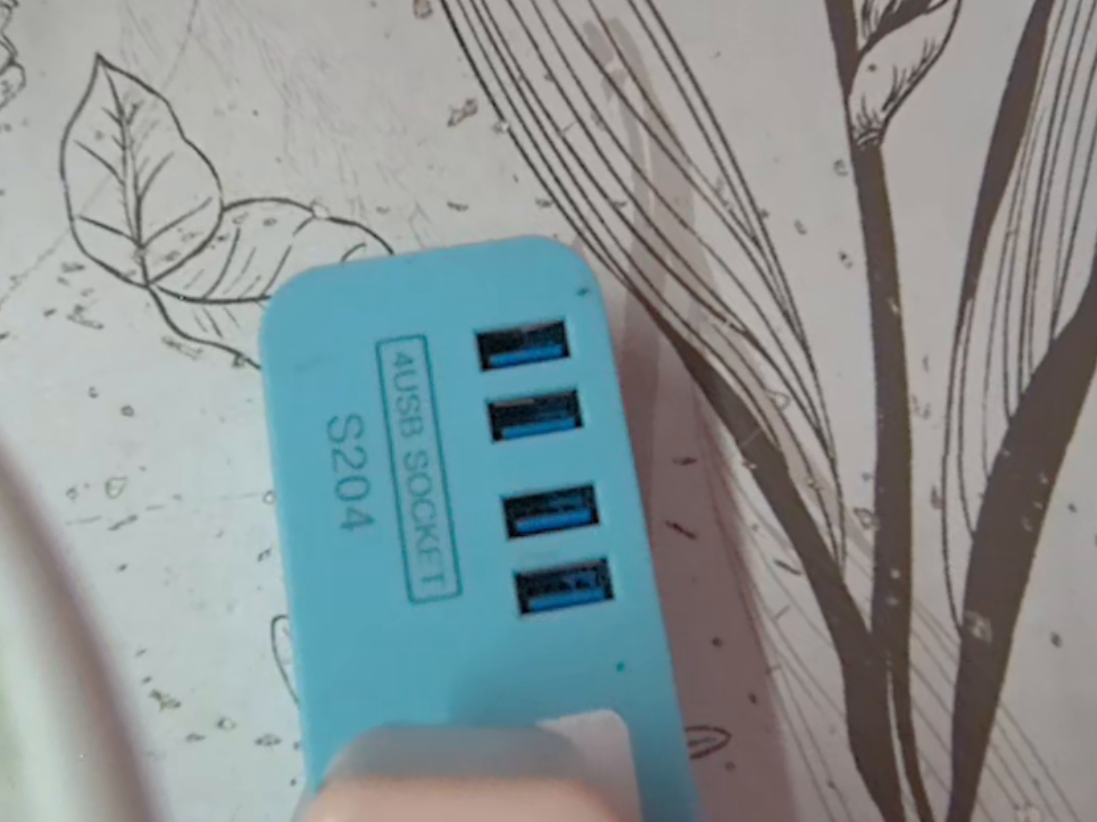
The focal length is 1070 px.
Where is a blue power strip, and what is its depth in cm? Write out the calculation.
Location: (458, 497)
Opposite edges: (296, 658), (656, 596)
Size in pixels = √((656 - 296)² + (658 - 596)²) = 365 px
Real size ≈ 4.8 cm
Depth = focal length × real size / size in pixels = 1070 × 4.8 / 365 = 14.1 cm
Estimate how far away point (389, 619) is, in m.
0.140
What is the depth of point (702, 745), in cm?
16.7
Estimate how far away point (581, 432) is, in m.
0.147
